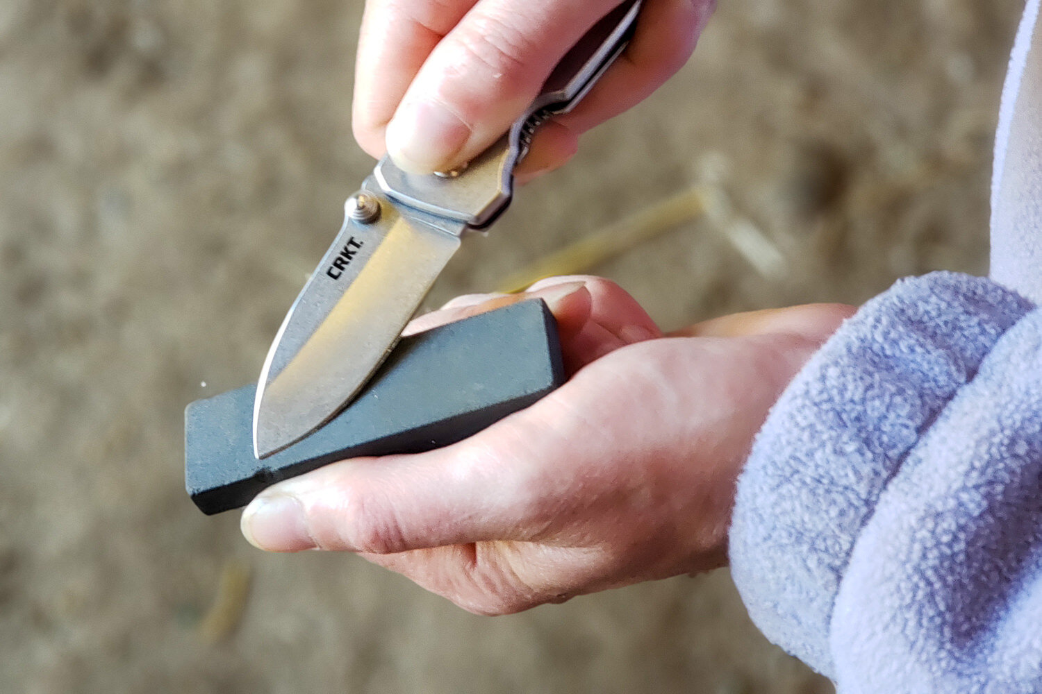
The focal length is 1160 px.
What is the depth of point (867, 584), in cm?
18.1
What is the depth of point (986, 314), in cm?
19.5
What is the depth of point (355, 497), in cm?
20.7
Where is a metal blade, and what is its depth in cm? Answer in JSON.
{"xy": [347, 320], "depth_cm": 21.8}
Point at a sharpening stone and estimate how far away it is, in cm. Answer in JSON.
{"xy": [387, 407], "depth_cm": 21.5}
